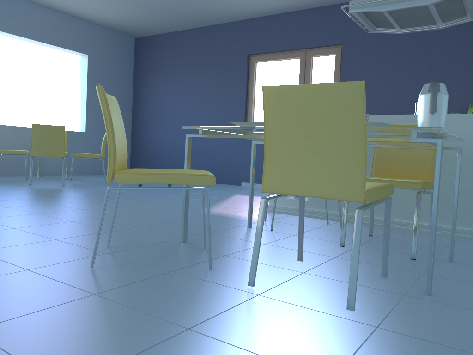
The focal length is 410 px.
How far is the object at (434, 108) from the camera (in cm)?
179.3
